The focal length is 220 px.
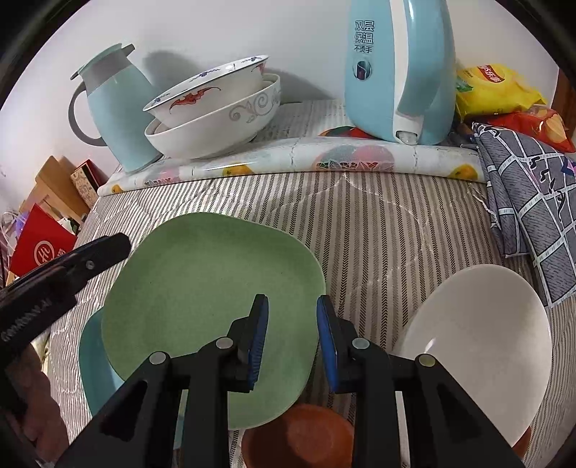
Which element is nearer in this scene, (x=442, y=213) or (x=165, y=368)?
(x=165, y=368)

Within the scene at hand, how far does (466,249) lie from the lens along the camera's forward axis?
0.153m

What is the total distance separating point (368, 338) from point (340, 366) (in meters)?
0.080

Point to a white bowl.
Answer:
(475, 342)

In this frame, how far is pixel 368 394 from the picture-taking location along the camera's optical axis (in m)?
0.054

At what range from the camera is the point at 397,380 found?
63 millimetres

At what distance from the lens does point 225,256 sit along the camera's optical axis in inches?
6.85

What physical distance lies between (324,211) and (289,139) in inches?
4.25

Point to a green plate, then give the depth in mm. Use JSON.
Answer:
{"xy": [201, 288], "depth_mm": 168}

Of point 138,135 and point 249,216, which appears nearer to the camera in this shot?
point 249,216

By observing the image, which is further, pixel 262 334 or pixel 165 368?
pixel 262 334

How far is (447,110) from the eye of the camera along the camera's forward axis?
0.168m

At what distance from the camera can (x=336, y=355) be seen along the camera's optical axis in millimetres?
75

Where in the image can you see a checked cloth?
(533, 216)

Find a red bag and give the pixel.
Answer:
(43, 248)

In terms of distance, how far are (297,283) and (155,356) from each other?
110 mm

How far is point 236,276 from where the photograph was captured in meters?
0.170

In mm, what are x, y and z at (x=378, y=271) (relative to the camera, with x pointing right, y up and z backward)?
(66, -20, -162)

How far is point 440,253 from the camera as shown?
0.157m

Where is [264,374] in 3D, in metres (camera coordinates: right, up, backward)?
(-0.019, -0.086, -0.129)

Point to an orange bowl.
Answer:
(298, 436)

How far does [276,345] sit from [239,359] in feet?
0.240
